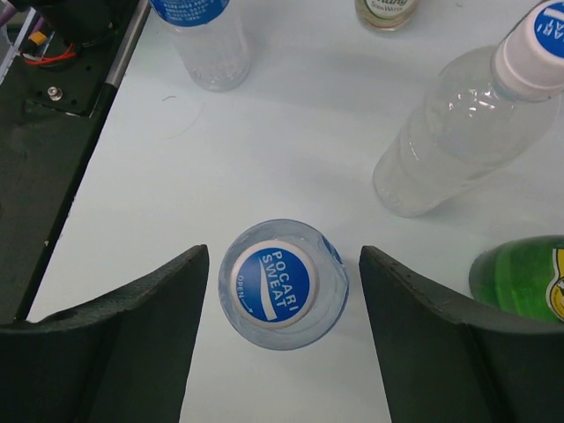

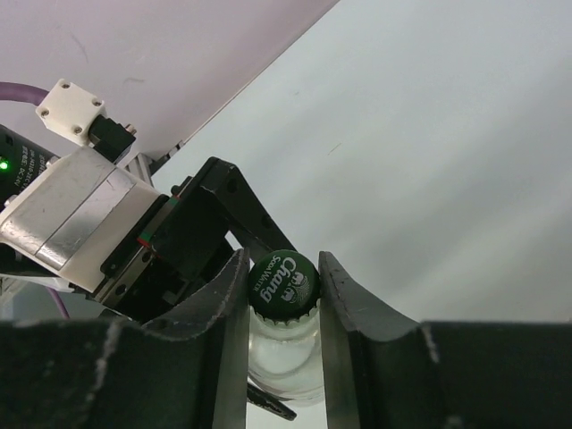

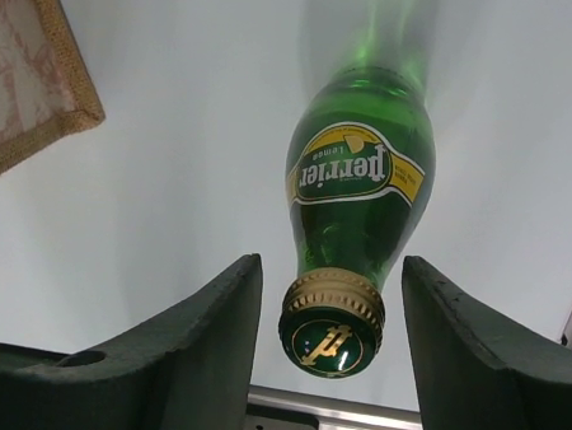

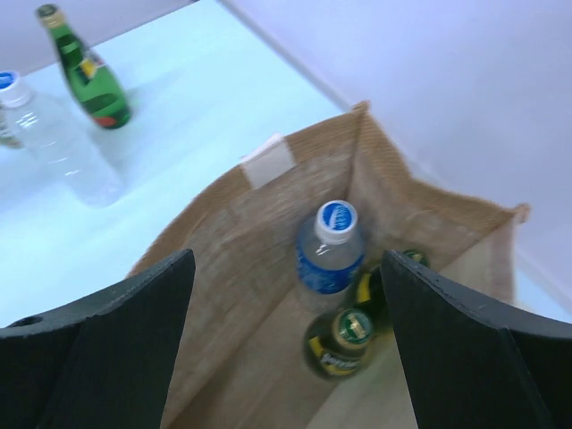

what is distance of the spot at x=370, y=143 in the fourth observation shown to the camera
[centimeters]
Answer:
26.0 cm.
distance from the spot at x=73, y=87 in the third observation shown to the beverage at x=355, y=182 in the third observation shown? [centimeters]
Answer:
22.0 cm.
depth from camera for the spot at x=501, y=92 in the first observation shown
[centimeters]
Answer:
14.7 cm.
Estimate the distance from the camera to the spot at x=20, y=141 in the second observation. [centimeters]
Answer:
18.1 cm.
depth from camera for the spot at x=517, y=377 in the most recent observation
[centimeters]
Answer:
6.1 cm.
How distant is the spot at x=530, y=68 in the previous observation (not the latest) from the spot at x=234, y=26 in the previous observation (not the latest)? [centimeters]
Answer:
16.4 cm.
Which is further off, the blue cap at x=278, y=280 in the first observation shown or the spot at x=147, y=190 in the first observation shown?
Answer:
The spot at x=147, y=190 in the first observation shown.
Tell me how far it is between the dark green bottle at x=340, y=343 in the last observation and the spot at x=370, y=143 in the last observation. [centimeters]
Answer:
15.0 cm.
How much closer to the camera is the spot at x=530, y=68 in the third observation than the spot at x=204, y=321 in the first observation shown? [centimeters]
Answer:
5.8 cm.
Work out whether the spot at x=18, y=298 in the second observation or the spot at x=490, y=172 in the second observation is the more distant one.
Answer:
The spot at x=18, y=298 in the second observation.
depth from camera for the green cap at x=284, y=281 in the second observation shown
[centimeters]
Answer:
12.2 cm.
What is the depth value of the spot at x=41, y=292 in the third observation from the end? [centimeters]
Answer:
75.1 cm.
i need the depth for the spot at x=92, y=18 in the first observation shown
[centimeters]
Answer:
33.6 cm.
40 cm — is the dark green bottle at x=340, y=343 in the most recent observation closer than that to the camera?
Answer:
Yes.
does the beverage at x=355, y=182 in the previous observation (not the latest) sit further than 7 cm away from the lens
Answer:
Yes.
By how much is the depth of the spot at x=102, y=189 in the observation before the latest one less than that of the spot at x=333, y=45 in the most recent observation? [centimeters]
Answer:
20.2 cm.
